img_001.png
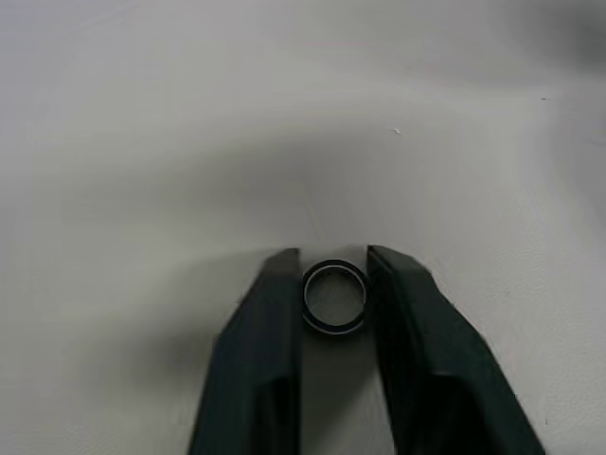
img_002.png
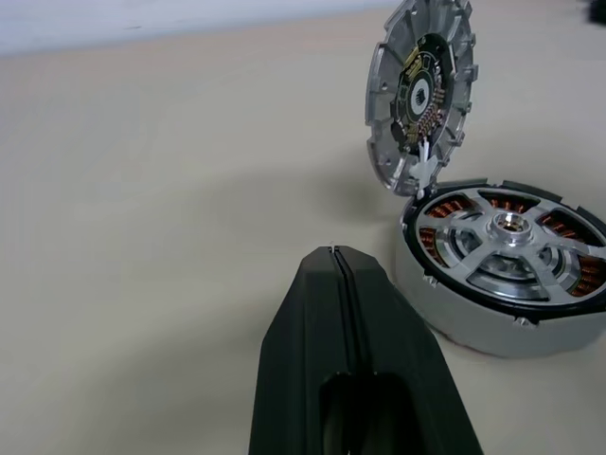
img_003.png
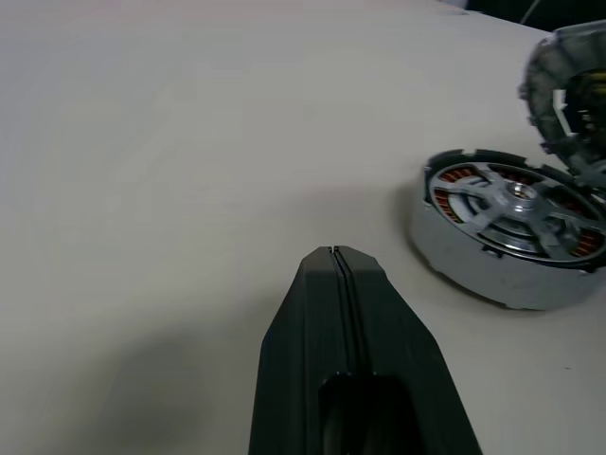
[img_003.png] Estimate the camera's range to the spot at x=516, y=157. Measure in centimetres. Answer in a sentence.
In camera coordinates, the spot at x=516, y=157 has a depth of 22.0 centimeters.
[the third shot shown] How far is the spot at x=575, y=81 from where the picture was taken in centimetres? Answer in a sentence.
Looking through the camera, the spot at x=575, y=81 is about 17.1 centimeters away.
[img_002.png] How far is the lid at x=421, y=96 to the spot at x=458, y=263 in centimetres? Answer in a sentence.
From the lid at x=421, y=96 to the spot at x=458, y=263 it is 8.0 centimeters.
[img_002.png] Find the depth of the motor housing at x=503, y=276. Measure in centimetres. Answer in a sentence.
The camera sees the motor housing at x=503, y=276 at a depth of 14.8 centimeters.
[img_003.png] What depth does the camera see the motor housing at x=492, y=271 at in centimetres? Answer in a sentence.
The motor housing at x=492, y=271 lies at roughly 16.3 centimeters from the camera.
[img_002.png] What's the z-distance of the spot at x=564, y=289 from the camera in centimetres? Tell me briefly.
The depth of the spot at x=564, y=289 is 14.3 centimeters.
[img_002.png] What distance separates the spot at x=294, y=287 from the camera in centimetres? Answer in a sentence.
The camera is separated from the spot at x=294, y=287 by 7.7 centimeters.
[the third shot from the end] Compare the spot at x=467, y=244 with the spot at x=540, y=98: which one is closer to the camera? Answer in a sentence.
Of the spot at x=467, y=244 and the spot at x=540, y=98, the shallower in depth is the spot at x=467, y=244.
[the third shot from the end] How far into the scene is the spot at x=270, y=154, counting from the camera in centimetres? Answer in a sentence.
Looking through the camera, the spot at x=270, y=154 is about 11.8 centimeters away.
